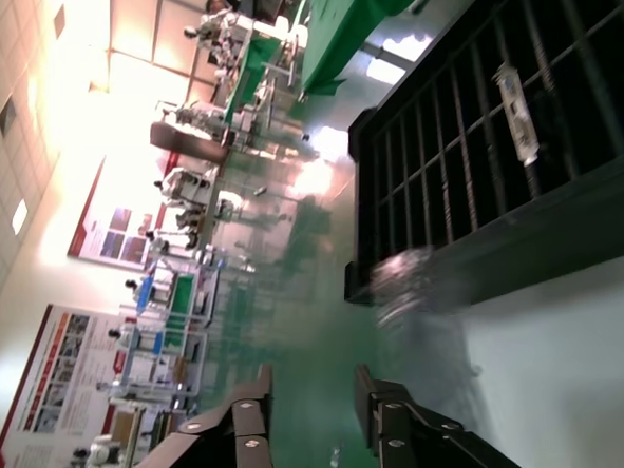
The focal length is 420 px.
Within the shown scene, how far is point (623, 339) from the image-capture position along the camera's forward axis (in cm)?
40.9

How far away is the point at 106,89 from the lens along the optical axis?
6.751 metres

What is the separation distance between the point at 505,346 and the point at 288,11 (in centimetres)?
559.2

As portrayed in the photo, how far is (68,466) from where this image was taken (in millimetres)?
5698

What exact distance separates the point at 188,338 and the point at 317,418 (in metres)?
3.814

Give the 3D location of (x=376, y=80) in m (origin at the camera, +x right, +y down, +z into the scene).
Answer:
(0.309, -0.737, 1.980)

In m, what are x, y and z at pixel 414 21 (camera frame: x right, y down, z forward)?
(0.428, -0.889, 1.716)

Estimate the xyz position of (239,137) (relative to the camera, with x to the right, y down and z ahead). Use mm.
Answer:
(-1099, -1456, 6187)

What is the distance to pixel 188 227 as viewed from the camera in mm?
5209

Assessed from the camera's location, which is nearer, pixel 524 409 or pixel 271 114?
pixel 524 409

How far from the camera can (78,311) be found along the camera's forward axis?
6073 millimetres

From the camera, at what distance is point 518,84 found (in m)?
0.425

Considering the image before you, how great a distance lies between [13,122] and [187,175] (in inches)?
89.24

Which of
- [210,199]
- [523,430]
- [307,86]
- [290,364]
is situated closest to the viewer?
[523,430]

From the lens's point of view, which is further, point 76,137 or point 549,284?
point 76,137

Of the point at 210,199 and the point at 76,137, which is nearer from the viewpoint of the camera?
the point at 210,199

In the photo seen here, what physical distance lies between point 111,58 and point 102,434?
18.935ft

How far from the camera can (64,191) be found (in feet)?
20.689

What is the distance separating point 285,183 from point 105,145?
397.2 cm

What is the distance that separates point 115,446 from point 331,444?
4708mm

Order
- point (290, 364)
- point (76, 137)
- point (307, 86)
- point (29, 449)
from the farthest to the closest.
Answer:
point (76, 137) → point (29, 449) → point (290, 364) → point (307, 86)

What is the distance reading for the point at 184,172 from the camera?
4963 millimetres

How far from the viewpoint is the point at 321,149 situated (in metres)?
3.410
